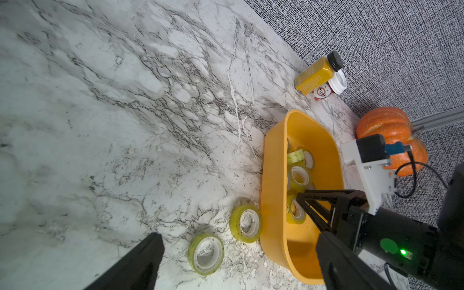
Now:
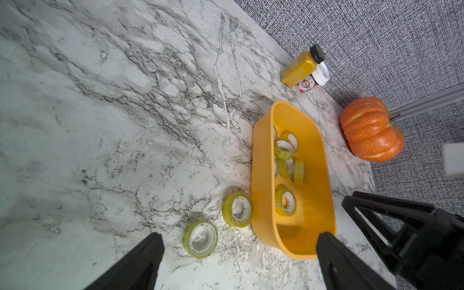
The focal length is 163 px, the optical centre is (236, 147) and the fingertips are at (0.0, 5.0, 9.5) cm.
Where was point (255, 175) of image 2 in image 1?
[265, 186]
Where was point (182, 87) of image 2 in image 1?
[194, 93]
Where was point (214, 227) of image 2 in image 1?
[220, 241]
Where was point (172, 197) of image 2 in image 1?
[179, 207]
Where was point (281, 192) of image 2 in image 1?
[293, 206]
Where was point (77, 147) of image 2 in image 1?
[87, 152]
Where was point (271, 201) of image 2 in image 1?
[282, 216]
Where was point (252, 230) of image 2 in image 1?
[260, 246]
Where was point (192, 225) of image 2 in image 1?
[198, 238]
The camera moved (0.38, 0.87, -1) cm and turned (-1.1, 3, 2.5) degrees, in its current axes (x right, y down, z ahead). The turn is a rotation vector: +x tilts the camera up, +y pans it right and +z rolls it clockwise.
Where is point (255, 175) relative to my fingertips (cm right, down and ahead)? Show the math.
In image 1: (265, 186)
Lens distortion: small
Corrected for the turn = (265, 186) rotated by (1.1, -3, -2.5) degrees = (258, 181)
Parallax in y = 181 − 175 = 6 px, too small to triangulate
Depth ≈ 27.0 cm
Right of the camera ≈ 3.1 cm
Down from the camera ≈ 4.3 cm
From the fingertips = (right, down, depth) − fingertips = (3.1, 4.3, 27.0) − (0.0, 5.0, 9.5) = (3.1, -0.7, 17.5) cm
Between the fingers? no
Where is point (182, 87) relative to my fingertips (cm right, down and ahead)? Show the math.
In image 1: (194, 93)
Lens distortion: small
Corrected for the turn = (194, 93) rotated by (1.1, -3, -2.5) degrees = (182, 91)
Parallax in y = 91 − 87 = 4 px, too small to triangulate
Depth ≈ 25.6 cm
Right of the camera ≈ -8.6 cm
Down from the camera ≈ -8.9 cm
From the fingertips = (right, down, depth) − fingertips = (-8.6, -8.9, 25.6) − (0.0, 5.0, 9.5) = (-8.6, -13.9, 16.1) cm
Between the fingers? no
